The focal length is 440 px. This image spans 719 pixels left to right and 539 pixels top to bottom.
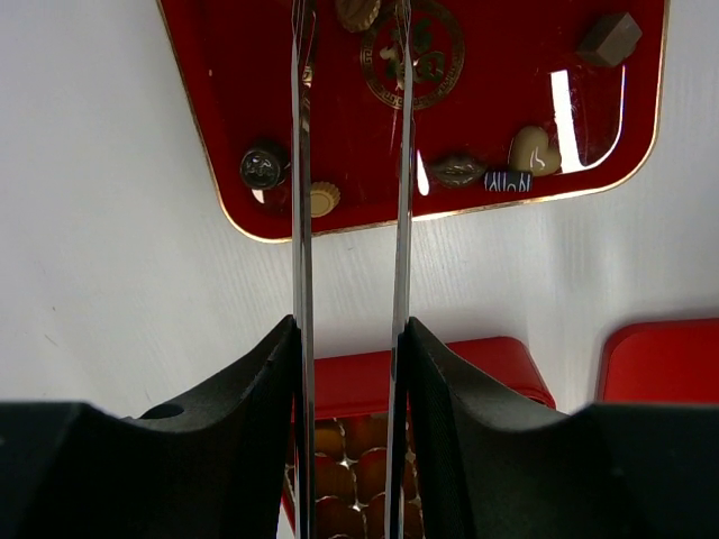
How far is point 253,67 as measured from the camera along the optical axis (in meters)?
0.241

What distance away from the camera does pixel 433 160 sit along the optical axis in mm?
253

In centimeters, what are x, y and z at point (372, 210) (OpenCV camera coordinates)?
(0.7, -3.6, 26.3)

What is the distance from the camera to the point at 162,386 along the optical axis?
337 mm

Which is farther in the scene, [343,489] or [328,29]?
[343,489]

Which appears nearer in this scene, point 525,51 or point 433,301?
point 525,51

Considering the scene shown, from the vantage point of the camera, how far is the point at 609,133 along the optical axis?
0.243m

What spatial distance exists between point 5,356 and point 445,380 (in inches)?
14.99

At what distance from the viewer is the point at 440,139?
0.820ft

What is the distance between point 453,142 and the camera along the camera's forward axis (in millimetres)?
250

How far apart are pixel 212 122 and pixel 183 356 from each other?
0.567 feet

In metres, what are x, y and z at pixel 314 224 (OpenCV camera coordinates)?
(-0.028, -0.028, 0.262)

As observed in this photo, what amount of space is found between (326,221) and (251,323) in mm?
100

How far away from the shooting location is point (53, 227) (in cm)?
28.7

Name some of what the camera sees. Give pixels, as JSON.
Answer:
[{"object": "tan chocolate", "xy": [357, 11]}]

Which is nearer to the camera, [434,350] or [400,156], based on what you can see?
[434,350]

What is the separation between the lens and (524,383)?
0.257m

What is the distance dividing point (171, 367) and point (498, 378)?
0.234 meters
